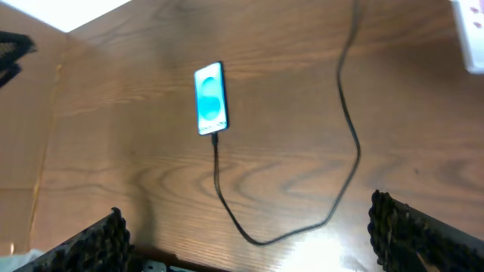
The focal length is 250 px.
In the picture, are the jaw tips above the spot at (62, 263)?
yes

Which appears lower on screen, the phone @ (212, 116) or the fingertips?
the fingertips

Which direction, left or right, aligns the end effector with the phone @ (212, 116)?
left

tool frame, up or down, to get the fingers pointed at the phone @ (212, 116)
down

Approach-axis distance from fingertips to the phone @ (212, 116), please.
approximately 16.7 inches

